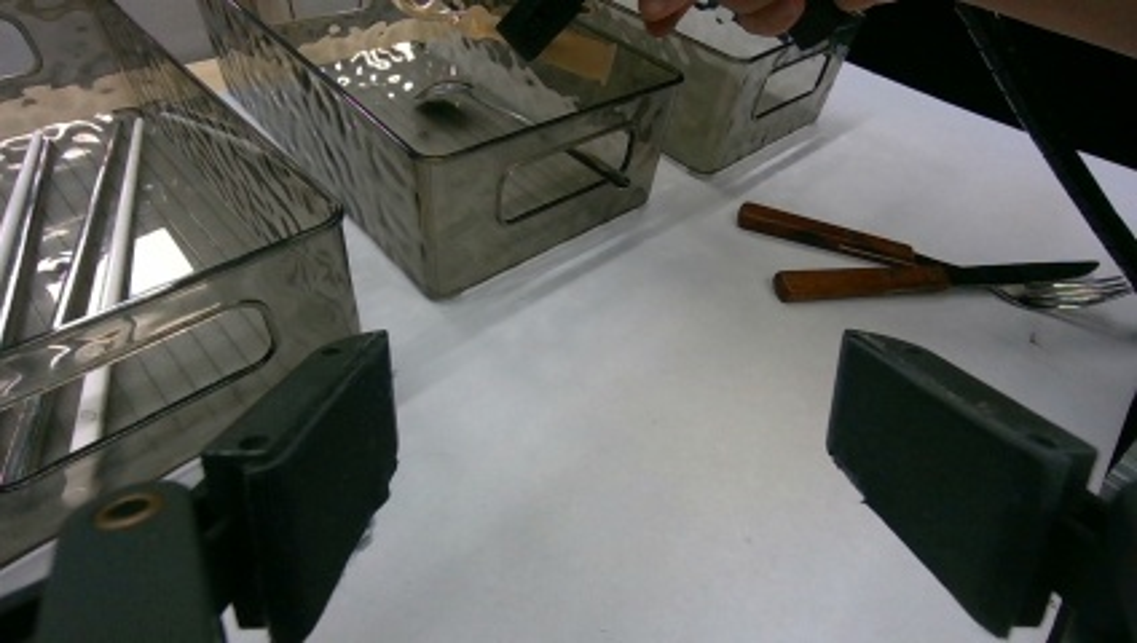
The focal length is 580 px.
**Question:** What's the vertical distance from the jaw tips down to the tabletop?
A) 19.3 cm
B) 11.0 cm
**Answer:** B

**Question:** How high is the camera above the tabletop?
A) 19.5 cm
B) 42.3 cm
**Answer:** A

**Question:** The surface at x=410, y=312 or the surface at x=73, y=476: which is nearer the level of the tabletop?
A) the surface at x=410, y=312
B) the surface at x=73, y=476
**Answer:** A

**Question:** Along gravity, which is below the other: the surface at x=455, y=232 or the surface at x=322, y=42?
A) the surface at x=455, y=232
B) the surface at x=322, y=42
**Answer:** B

